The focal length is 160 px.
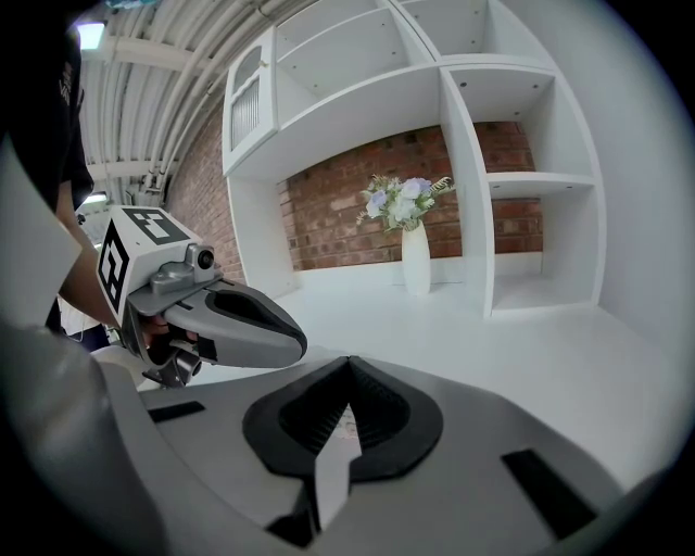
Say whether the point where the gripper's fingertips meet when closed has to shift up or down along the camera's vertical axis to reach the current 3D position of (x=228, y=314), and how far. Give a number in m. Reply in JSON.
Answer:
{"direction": "up", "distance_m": 0.025}

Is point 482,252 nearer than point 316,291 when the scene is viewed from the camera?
Yes

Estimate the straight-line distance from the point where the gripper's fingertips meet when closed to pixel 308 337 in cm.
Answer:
25.0

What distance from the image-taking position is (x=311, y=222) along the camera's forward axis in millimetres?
743

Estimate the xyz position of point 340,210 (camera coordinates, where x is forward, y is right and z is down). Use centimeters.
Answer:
(66.3, -3.7, -28.5)

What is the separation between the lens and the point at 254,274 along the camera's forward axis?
587mm

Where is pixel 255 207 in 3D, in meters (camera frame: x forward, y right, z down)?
(0.589, -0.383, -0.285)

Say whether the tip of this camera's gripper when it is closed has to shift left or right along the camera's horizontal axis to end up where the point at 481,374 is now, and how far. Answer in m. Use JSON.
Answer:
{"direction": "right", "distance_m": 0.175}

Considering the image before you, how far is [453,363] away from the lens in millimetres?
189

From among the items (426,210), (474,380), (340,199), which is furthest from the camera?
(340,199)

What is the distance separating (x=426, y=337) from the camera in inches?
10.21

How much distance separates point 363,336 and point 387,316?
0.084 metres

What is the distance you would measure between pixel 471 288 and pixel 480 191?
23.2cm

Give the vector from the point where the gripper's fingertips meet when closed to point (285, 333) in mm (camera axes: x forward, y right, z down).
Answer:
(9, -42, -10)

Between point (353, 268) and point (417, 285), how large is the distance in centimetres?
26.7

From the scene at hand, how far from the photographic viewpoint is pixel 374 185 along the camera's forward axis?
422 mm

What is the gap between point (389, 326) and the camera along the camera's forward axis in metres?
0.319

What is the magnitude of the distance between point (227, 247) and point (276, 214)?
0.801m

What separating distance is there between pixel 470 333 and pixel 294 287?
728 millimetres

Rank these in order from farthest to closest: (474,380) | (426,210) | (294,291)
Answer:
1. (294,291)
2. (426,210)
3. (474,380)

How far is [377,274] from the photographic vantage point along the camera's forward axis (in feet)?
1.916

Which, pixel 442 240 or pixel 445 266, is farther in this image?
pixel 442 240

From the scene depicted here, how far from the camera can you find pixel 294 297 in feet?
2.092

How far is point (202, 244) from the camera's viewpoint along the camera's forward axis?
0.117m

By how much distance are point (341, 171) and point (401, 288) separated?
0.527 meters

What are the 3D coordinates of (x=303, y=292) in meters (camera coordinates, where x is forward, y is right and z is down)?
(0.680, -0.195, 0.066)

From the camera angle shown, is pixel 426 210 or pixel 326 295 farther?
pixel 326 295
